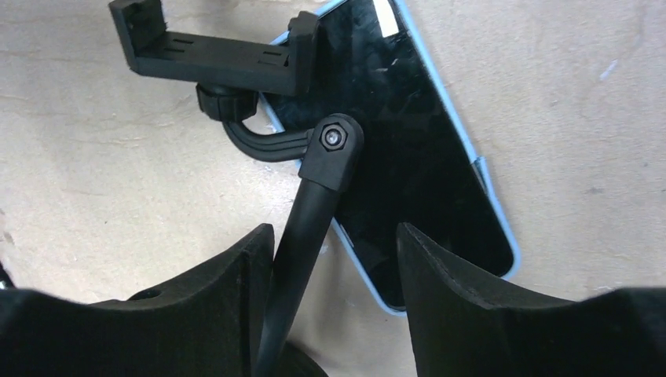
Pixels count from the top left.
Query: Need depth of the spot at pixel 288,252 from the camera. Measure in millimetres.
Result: 144
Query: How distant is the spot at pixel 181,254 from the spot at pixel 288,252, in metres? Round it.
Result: 0.10
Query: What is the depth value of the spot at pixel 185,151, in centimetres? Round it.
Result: 19
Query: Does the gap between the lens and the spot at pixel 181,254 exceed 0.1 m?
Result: Yes
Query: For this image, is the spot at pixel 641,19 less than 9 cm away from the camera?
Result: No
